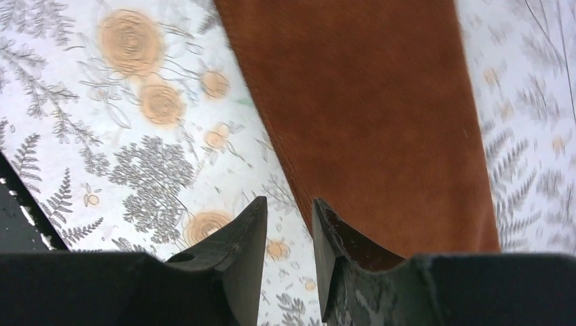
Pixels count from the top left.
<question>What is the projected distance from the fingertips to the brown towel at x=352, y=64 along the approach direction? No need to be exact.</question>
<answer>4 inches</answer>
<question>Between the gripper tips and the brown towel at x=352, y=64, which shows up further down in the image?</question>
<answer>the gripper tips</answer>
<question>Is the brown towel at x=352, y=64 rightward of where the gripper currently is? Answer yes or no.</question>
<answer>yes</answer>
